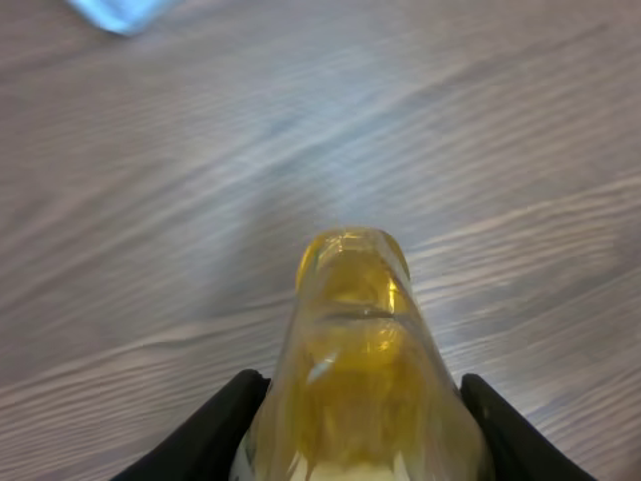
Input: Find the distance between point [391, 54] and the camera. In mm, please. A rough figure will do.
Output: The estimated depth of point [391, 54] from the camera is 323 mm.
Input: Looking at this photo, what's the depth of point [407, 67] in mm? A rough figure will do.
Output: Point [407, 67] appears at a camera distance of 324 mm.
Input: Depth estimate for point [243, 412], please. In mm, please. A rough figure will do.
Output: From the viewpoint of this photo, point [243, 412] is 82 mm away.
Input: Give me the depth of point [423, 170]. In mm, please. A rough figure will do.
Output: In camera coordinates, point [423, 170] has a depth of 331 mm.
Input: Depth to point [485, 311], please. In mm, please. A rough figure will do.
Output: The camera is separated from point [485, 311] by 342 mm.
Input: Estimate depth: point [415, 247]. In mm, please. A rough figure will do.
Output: In this image, the depth of point [415, 247] is roughly 335 mm.
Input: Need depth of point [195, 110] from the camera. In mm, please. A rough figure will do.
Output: The camera's distance to point [195, 110] comes out to 322 mm.
